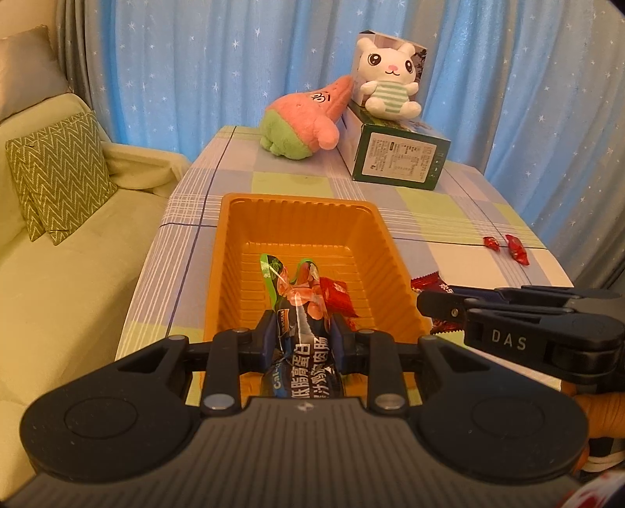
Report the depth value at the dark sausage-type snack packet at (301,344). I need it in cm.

I'd say 13.0 cm.

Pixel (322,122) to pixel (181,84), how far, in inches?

About 28.0 in, straight-line.

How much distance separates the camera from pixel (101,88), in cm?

90.1 cm, roughly.

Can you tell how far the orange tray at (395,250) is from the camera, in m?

Estimated at 0.347 m.

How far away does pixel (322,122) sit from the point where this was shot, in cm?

Maybe 56.4 cm.

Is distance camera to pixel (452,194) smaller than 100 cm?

Yes

